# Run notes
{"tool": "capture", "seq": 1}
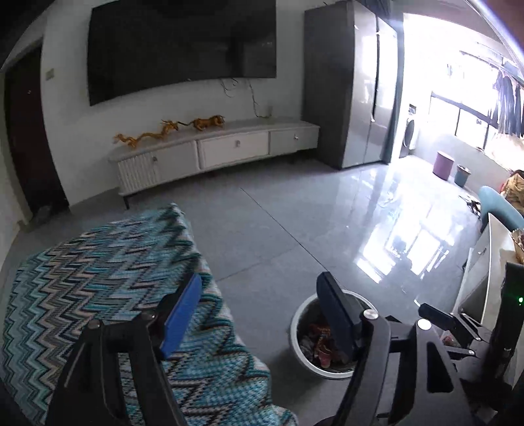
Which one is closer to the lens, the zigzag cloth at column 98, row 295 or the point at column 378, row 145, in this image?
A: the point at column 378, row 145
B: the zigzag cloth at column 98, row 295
B
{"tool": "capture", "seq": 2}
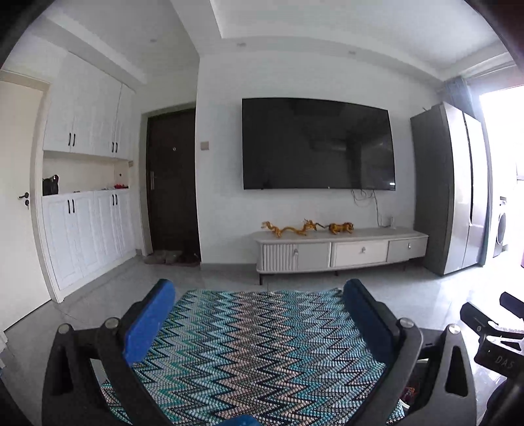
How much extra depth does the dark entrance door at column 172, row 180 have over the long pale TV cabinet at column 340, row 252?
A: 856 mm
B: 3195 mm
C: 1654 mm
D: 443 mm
A
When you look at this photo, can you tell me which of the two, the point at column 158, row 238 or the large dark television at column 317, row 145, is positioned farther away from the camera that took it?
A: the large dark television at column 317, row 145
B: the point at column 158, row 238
B
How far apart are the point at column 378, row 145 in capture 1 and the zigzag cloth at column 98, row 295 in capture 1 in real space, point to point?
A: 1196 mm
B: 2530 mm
B
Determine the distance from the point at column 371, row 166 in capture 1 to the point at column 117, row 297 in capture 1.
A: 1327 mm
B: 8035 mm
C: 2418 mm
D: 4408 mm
C
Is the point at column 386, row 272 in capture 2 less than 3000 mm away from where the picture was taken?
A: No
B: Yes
B
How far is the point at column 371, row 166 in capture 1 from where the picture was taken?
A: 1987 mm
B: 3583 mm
A
